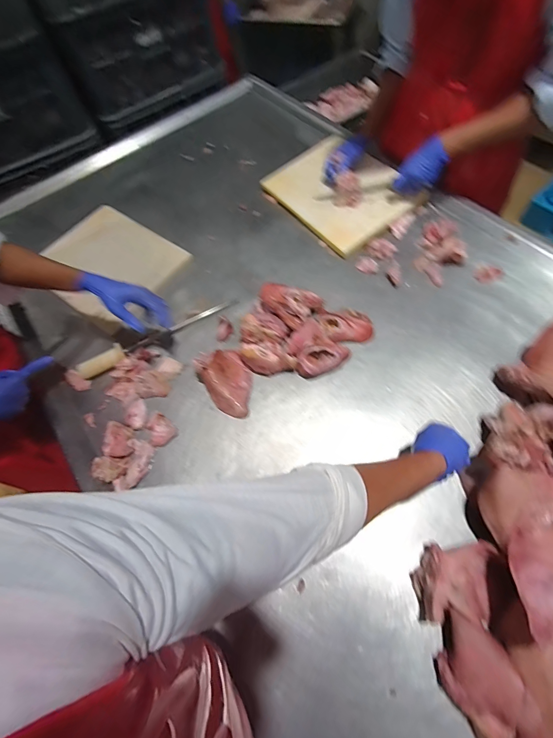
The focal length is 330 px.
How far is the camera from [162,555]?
8.30 inches

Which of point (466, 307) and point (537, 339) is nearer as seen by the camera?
point (537, 339)

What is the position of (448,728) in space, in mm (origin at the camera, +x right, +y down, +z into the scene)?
(246, 515, 479)

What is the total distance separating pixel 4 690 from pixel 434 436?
22.08 inches

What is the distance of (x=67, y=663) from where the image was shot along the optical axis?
0.480 ft

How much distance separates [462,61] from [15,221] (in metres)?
1.283

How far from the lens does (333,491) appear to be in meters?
0.349

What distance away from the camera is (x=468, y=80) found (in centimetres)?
70.5

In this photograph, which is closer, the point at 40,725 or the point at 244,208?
the point at 40,725

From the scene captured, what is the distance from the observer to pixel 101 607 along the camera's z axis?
0.164 meters

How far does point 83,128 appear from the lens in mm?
1084

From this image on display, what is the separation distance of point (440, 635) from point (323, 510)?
1.282 ft

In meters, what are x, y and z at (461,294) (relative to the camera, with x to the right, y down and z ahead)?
(0.436, -0.175, 0.787)

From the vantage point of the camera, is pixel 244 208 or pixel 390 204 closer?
pixel 390 204

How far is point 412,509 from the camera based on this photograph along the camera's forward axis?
0.619m

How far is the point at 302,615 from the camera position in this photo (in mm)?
552

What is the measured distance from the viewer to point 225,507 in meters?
0.273

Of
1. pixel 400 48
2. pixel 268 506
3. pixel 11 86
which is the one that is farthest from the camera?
pixel 11 86

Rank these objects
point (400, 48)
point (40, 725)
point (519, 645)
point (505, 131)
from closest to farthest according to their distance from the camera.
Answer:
1. point (40, 725)
2. point (519, 645)
3. point (505, 131)
4. point (400, 48)

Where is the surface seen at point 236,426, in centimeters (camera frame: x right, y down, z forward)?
(-8.5, 12.1, 71.0)

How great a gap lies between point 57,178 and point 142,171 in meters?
0.282

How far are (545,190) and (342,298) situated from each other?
5.799 ft

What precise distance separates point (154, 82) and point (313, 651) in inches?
62.47
